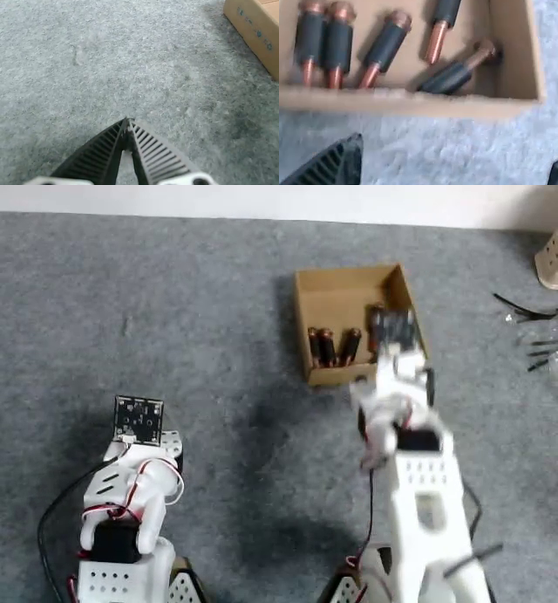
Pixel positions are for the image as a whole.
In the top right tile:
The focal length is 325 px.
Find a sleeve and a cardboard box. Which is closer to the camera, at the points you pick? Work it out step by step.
Sleeve: pixel (387, 46), depth: about 21.3 cm
Cardboard box: pixel (403, 100), depth: about 17.8 cm
Comparison: 17.8 < 21.3
Answer: cardboard box
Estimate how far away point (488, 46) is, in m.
0.226
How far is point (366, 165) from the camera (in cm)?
19.9
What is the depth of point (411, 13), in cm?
24.3
